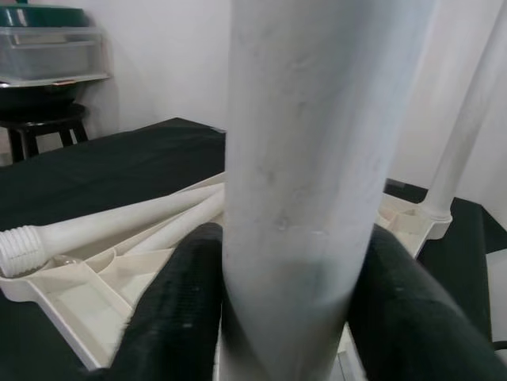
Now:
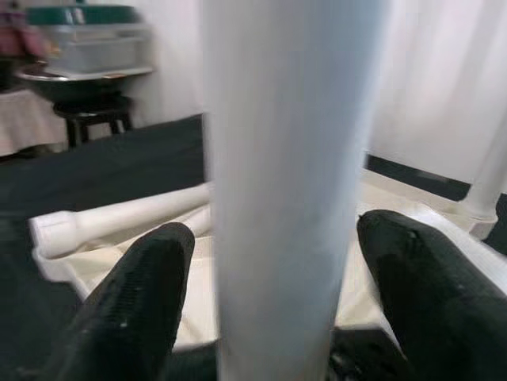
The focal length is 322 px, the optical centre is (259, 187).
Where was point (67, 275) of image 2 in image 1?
[31, 294]
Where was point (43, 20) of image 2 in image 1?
out of view
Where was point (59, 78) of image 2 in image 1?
[0, 84]
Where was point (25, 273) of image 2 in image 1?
out of view
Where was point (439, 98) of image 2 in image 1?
hidden
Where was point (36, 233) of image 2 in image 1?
out of view
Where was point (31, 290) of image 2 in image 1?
out of view
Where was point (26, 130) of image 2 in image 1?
out of view
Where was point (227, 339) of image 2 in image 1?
on the gripper
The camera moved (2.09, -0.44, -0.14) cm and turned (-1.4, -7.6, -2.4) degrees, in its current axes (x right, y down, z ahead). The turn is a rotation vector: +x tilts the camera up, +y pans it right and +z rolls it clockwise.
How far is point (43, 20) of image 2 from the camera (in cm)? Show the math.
Same point in image 1: out of view, so can't triangulate
Depth by eye ≈ 86.9 cm
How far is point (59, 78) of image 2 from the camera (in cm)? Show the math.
Same point in image 1: (0, 84)
Lens distortion: small
With the camera's turn undone = (0, 84) rotated by (1.4, 7.6, 2.4) degrees = (66, 76)
Parallax in x = 66 - 59 = 7 px, too small to triangulate
Depth by eye ≈ 91.4 cm
